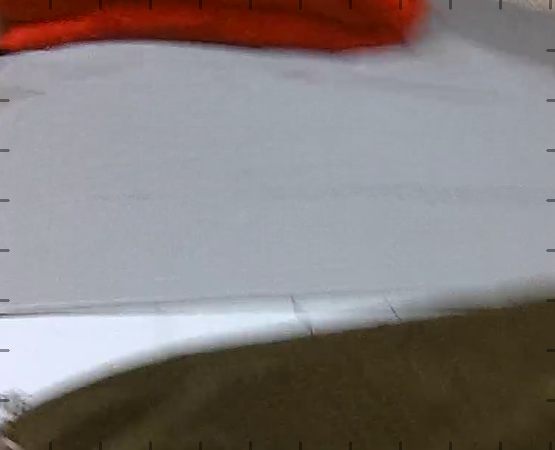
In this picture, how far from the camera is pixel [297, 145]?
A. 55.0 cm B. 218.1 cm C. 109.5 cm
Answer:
A.
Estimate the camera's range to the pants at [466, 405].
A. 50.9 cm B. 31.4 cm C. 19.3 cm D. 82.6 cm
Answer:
B.
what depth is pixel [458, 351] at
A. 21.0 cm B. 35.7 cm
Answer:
B.
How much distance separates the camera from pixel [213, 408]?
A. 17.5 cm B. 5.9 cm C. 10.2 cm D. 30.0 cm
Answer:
D.
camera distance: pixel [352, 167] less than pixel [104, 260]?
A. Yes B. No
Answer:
B.
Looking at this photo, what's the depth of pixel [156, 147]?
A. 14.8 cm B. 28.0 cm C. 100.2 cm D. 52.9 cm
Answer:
D.
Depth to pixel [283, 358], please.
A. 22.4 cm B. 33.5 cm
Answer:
B.
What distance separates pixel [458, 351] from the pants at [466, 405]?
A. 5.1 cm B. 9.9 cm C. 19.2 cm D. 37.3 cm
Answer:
A.
